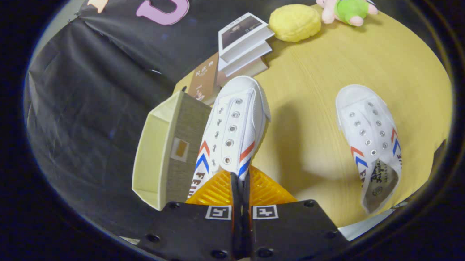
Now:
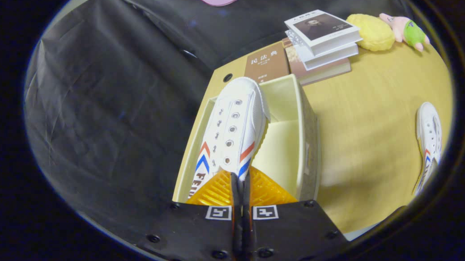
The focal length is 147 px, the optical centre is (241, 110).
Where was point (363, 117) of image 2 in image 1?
[273, 111]
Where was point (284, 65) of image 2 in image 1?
[214, 74]
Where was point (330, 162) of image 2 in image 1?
hidden
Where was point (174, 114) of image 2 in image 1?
hidden
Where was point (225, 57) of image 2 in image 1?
[184, 71]
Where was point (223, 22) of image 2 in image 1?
[175, 40]
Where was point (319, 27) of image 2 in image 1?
[237, 32]
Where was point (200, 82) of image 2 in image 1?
[164, 96]
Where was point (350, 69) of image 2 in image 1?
[267, 67]
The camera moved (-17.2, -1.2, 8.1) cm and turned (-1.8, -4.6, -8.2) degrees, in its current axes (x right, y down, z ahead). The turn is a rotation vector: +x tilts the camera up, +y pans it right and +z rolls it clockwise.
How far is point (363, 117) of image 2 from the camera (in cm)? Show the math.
Same point in image 1: (273, 111)
Lens distortion: too large to triangulate
Estimated depth ≈ 24.4 cm
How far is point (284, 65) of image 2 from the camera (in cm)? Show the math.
Same point in image 1: (214, 74)
Lens distortion: too large to triangulate
Estimated depth ≈ 42.8 cm
